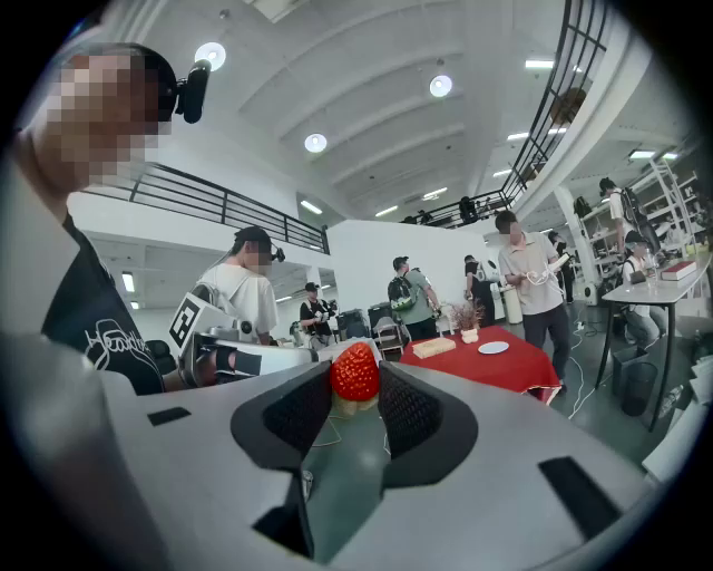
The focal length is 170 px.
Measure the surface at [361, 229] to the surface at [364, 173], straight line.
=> 248 cm.
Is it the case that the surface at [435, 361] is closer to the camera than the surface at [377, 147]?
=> Yes.
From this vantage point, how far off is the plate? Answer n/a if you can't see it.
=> 69 cm.
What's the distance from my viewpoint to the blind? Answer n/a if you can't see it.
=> n/a
